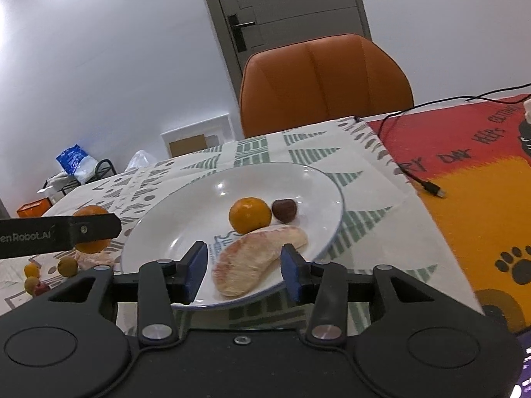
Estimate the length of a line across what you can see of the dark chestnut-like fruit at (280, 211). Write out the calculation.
Real size ~ 2.4 cm
Edges: (271, 212), (297, 210)
Size in pixels = sqrt((297 - 271)**2 + (212 - 210)**2) = 26 px
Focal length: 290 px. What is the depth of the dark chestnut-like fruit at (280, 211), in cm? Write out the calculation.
Depth = focal length * real size / size in pixels = 290 * 2.4 / 26 = 26.8 cm
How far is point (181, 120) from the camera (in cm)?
179.4
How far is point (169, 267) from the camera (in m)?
0.094
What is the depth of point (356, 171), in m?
0.328
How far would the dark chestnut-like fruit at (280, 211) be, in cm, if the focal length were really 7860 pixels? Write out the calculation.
Depth = focal length * real size / size in pixels = 7860 * 2.4 / 26 = 725.5 cm
